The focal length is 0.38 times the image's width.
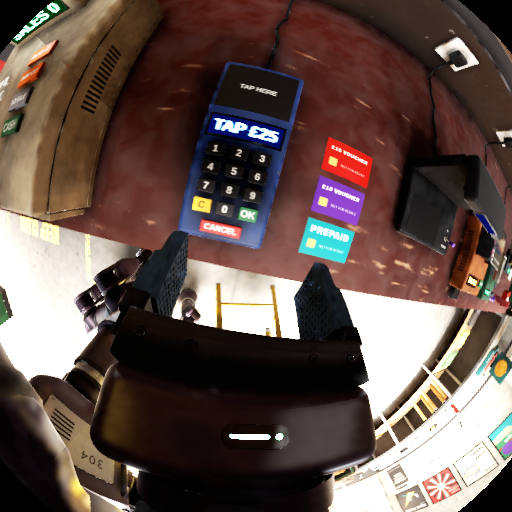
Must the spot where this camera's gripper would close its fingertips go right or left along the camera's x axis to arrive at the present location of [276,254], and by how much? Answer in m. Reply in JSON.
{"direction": "right", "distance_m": 0.036}

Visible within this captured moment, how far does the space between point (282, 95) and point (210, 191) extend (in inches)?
6.23

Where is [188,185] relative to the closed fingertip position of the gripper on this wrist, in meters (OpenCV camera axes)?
(-0.076, -0.094, 0.086)

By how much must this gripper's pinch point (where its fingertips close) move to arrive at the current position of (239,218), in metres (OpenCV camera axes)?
(-0.014, -0.053, 0.097)

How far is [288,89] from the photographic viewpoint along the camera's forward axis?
0.188 metres

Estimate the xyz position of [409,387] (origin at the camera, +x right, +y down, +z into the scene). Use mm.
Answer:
(2675, 2291, 2125)

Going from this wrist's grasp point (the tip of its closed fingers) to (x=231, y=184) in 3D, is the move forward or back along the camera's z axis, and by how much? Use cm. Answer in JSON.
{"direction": "forward", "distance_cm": 8.5}

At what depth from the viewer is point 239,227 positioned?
0.232m

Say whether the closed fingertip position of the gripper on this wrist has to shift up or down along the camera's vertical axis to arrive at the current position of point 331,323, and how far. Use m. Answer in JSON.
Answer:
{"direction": "down", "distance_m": 0.025}

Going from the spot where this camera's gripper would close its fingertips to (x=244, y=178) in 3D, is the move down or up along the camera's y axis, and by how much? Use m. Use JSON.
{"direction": "up", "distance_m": 0.101}

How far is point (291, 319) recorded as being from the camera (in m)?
1.349

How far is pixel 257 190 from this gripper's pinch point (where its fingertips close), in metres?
0.124

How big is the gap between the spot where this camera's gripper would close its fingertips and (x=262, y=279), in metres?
1.115

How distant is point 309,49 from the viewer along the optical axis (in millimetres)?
190

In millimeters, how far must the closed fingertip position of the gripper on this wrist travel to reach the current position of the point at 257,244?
117

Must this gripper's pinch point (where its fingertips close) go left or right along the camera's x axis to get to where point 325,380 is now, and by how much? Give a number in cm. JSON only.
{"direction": "right", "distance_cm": 3.0}

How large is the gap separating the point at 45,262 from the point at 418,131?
2370 mm

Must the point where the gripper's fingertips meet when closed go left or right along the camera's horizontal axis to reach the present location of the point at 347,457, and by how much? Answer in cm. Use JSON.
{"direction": "right", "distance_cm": 3.4}

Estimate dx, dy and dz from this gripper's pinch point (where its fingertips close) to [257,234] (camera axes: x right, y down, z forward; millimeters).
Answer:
(8, -35, 111)

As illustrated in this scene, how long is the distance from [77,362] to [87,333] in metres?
0.285
